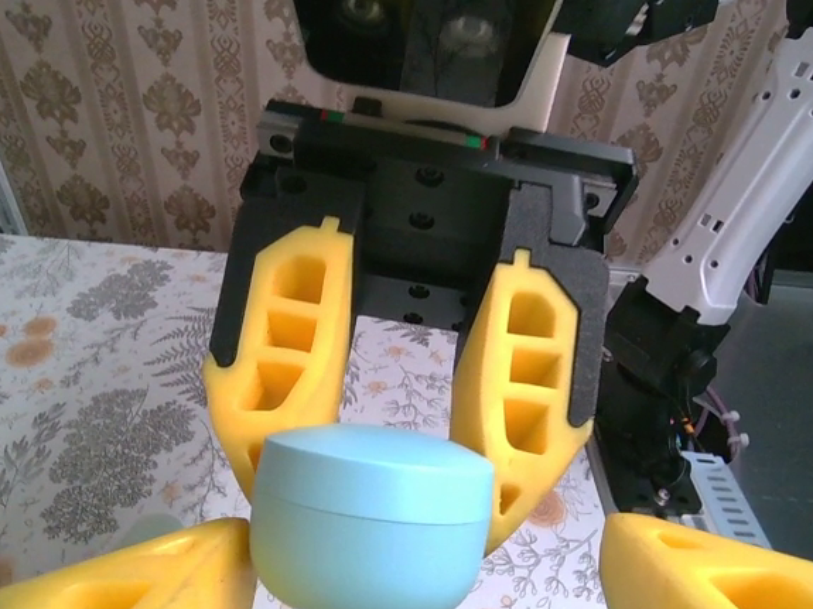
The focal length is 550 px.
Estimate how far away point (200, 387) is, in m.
0.51
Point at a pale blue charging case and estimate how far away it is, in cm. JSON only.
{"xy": [371, 522], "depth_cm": 7.4}
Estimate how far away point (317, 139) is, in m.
0.13
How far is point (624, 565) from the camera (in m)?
0.08
